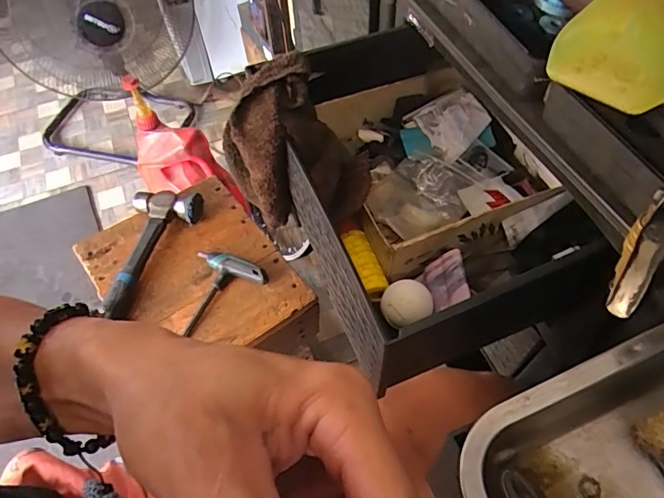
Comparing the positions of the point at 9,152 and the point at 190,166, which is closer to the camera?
the point at 190,166

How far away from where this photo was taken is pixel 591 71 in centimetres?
19.0

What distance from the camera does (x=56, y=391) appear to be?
0.742 ft

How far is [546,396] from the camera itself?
0.27 metres

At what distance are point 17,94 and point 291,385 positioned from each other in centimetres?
185.1

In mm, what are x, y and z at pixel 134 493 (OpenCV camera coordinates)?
(-172, 213, 423)

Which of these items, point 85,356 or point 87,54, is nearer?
point 85,356

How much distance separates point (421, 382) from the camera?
0.47m

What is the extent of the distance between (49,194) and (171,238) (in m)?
0.83

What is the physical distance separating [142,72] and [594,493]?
1477 millimetres

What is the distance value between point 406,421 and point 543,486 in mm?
159

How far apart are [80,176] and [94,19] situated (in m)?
0.48

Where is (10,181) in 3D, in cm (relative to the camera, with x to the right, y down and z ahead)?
(-93.2, -19.4, 140.1)

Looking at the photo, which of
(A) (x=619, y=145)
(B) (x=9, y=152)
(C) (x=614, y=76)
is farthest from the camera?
(B) (x=9, y=152)

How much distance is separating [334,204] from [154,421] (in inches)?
11.39

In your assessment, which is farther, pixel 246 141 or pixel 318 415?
pixel 246 141

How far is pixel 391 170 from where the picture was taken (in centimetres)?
51.6

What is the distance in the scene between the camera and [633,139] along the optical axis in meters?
0.31

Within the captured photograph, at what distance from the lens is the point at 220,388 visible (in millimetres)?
161

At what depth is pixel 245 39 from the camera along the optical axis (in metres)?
1.50

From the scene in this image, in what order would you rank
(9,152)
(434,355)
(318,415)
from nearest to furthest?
(318,415) < (434,355) < (9,152)

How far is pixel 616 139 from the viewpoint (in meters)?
0.31

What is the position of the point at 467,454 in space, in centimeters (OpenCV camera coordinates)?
(7.3, 11.1, 26.2)
